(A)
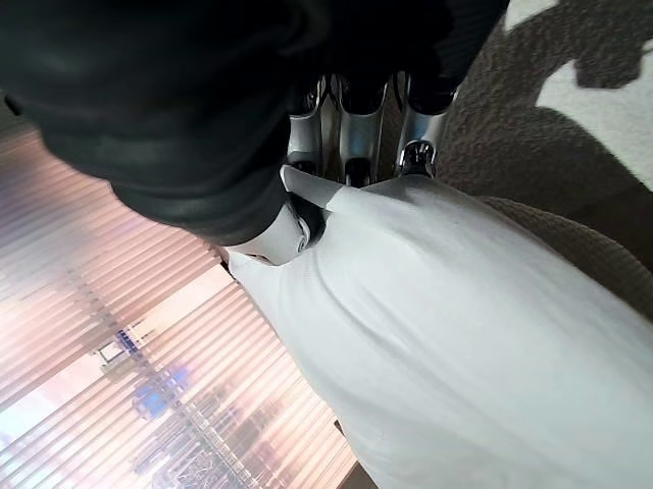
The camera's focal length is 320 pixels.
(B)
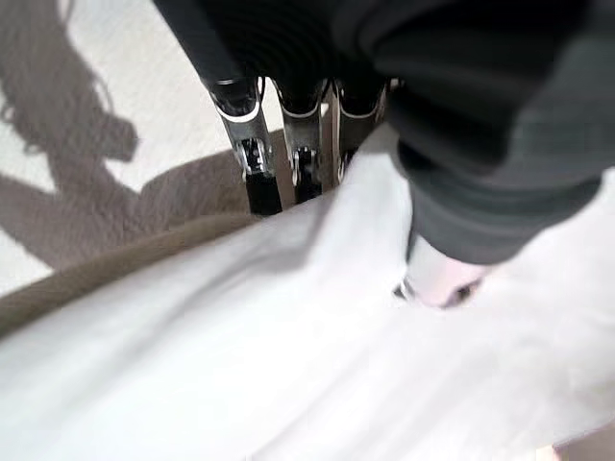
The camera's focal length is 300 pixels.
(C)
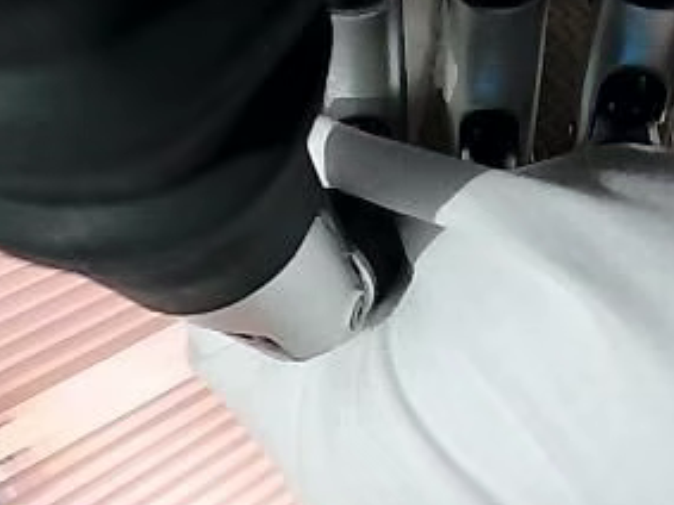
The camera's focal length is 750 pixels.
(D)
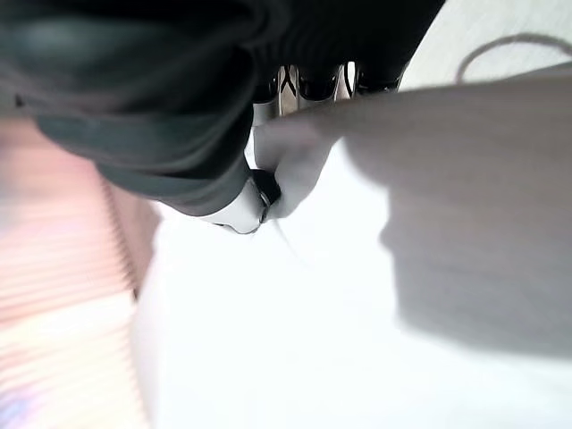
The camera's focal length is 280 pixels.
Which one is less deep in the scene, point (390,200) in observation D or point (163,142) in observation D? point (163,142) in observation D
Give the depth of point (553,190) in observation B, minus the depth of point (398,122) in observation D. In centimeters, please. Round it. -4 centimeters
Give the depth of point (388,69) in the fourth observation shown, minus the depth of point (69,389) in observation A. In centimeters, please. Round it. -79 centimeters
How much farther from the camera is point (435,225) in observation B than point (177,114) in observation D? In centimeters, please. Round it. 3 centimeters
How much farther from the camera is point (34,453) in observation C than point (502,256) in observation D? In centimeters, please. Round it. 89 centimeters
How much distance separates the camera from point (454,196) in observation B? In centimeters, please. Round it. 8 centimeters
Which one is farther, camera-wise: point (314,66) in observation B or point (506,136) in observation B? point (314,66) in observation B
